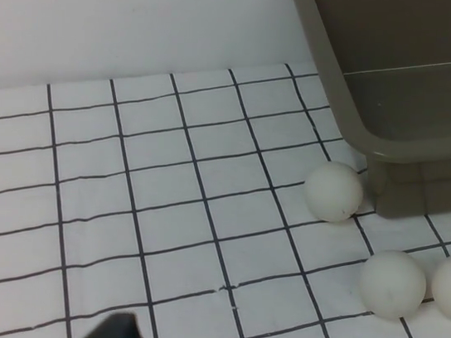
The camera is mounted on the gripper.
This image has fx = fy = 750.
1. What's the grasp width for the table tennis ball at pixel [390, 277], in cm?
3.9
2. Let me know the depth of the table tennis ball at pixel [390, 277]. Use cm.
43.5
